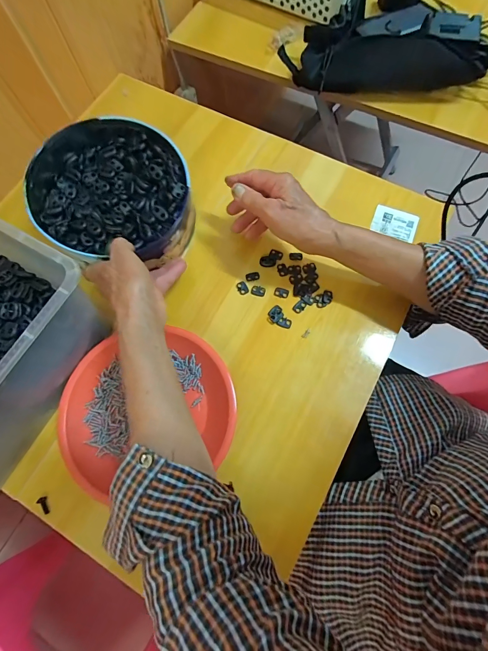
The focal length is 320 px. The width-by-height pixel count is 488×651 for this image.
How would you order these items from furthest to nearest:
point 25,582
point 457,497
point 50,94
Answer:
point 25,582
point 50,94
point 457,497

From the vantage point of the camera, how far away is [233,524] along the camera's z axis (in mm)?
257

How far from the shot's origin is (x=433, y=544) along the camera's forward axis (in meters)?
0.255

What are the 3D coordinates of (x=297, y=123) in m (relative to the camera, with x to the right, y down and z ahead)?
(0.174, -0.663, 1.036)

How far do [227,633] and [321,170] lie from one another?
0.523 metres

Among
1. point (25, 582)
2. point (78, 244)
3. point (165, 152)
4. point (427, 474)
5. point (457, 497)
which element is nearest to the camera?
point (457, 497)

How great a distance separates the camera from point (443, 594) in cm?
24.5

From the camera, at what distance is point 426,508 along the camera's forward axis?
28.1cm

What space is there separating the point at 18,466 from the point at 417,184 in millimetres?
1266

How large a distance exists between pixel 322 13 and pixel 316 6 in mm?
13

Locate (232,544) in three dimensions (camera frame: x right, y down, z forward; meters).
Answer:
(-0.009, 0.167, 0.242)

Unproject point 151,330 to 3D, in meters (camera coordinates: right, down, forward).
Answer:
(-0.087, 0.005, 0.298)

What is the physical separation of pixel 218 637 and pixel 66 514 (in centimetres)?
24.1

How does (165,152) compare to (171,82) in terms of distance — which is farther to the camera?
(171,82)

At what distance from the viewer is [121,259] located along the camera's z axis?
321 millimetres

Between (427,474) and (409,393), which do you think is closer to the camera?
(427,474)

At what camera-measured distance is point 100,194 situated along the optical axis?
1.349 ft

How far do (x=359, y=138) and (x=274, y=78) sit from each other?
0.546m

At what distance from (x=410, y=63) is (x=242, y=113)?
671 mm

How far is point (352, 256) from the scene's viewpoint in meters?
0.346

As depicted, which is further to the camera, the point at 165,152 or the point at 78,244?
the point at 165,152

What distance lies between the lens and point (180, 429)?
0.903 ft

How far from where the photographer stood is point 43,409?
1.168 feet
